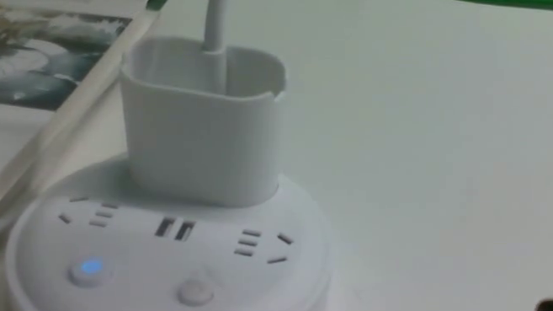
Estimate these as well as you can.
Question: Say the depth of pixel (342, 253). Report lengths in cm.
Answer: 35.4 centimeters

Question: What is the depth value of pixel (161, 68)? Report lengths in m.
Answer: 0.322 meters

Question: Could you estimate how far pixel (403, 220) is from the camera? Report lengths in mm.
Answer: 377 millimeters

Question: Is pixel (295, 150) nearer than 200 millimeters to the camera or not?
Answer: No

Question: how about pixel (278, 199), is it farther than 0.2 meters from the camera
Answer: Yes

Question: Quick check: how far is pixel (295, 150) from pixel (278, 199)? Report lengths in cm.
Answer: 7.7 centimeters

